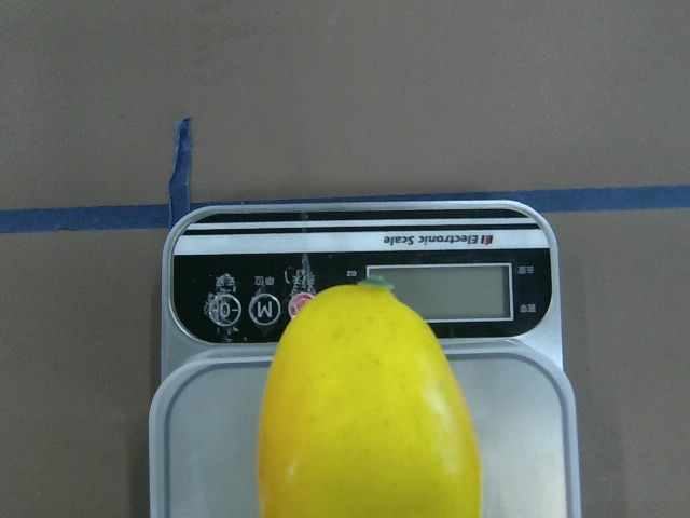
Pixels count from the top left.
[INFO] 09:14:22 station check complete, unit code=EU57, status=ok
Q1. Quick one: depth of the grey display near (437, 291), in meters?
A1. It's 0.183 metres away.

Q2. What is the distance between point (175, 467) and the grey display near (437, 291), measured point to point, in meters?
A2. I get 0.108 metres.

Q3. Less than 0.3 metres between the lens and point (4, 381)? (yes/no)
A3. yes

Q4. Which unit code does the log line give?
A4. The code is EU57.

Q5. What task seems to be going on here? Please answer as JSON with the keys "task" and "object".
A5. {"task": "weighing an item on an electronic scale", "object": "yellow fruit-like item"}

Q6. What's the camera depth reading for point (126, 48), in meters?
A6. Looks like 0.209 metres.

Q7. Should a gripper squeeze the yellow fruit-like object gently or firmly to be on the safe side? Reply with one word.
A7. Gently

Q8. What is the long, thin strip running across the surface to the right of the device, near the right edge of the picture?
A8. It is a strip of blue tape stuck to the surface.

